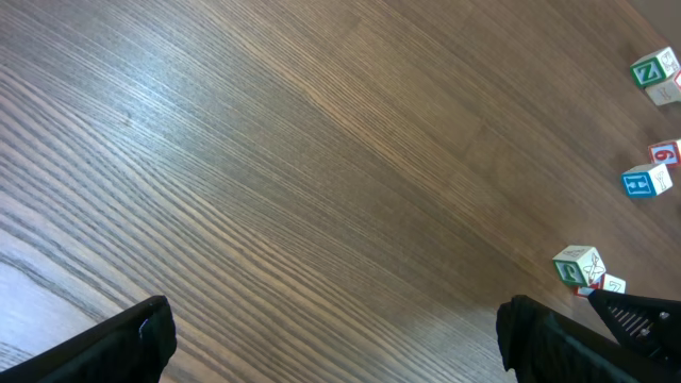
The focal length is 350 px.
[request] How distant is the green-lettered cube at (578, 265) from the gripper fingertips? Say it as you would aloud.
[reply] Three hundred forty-eight millimetres
